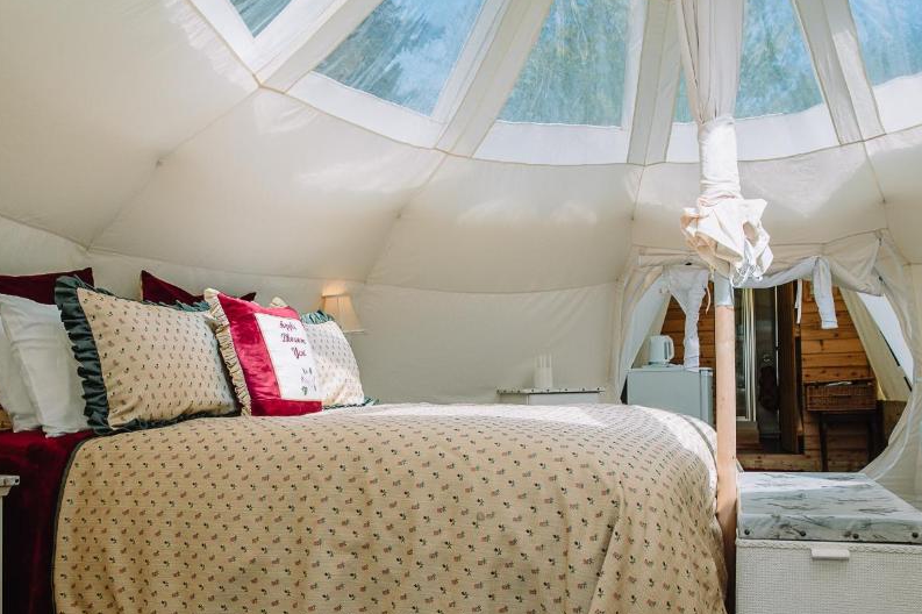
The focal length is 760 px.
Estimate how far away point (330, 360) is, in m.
3.11
